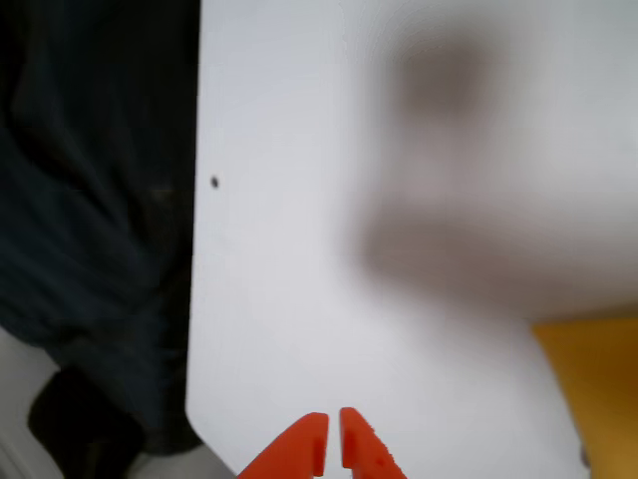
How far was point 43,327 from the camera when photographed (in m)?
0.493

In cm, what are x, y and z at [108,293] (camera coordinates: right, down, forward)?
(-26.2, 6.2, 43.7)

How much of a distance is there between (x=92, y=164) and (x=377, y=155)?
28.0 centimetres

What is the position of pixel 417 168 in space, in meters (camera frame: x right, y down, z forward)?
(0.045, -0.035, 0.157)

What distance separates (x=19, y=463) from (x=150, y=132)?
80.3cm

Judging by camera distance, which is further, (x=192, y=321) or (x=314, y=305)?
(x=192, y=321)

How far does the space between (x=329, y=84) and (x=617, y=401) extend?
0.576 ft

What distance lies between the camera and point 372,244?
183 mm

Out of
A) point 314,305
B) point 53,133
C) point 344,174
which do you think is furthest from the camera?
point 53,133

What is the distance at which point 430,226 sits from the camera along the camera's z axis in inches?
6.40

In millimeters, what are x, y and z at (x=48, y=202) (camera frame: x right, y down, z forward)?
(-263, -42, 340)

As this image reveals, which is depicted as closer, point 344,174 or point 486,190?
point 486,190

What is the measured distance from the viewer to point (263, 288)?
245mm

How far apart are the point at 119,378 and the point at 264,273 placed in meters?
0.590

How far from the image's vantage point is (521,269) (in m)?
0.147

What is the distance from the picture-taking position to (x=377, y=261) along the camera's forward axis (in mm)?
185

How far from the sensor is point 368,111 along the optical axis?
16.1 centimetres

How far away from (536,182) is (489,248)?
1.29 inches

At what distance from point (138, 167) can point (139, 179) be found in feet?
0.040

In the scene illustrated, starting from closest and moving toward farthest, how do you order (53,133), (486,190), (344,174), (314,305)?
(486,190) < (344,174) < (314,305) < (53,133)

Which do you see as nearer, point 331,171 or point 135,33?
point 331,171

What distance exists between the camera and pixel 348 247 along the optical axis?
0.631ft

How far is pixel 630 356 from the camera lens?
4.88 inches
